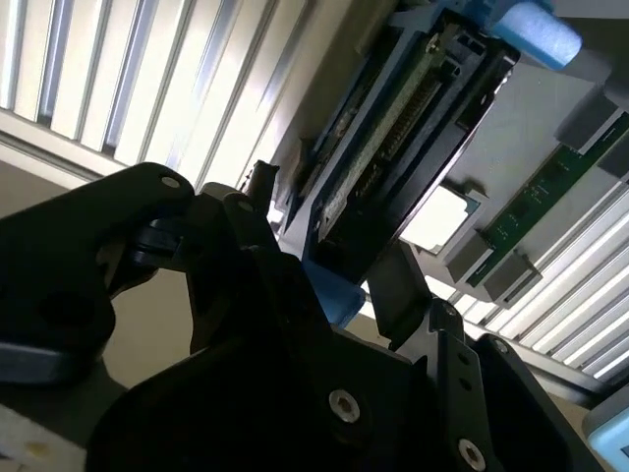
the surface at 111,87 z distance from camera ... 233 mm
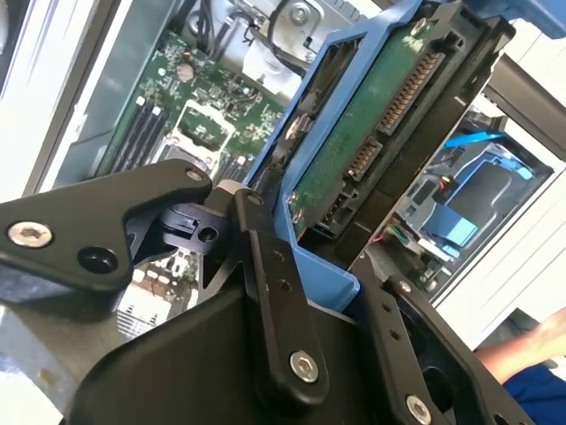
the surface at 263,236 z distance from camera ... 97 mm
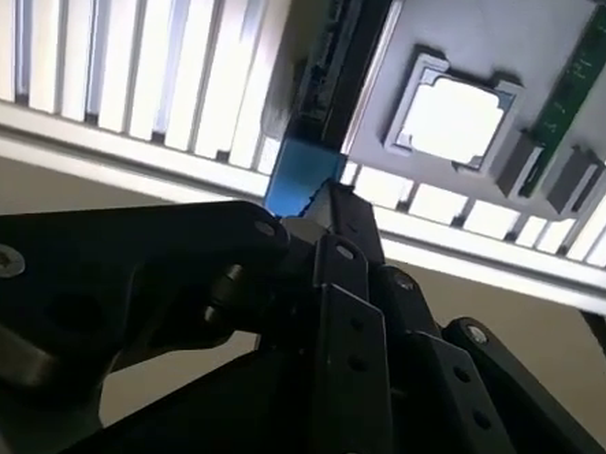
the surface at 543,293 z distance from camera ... 381 mm
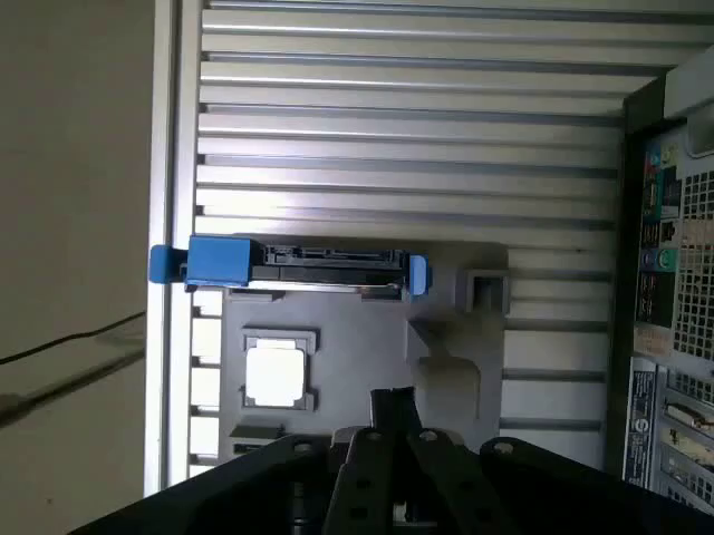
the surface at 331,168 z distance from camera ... 341 mm
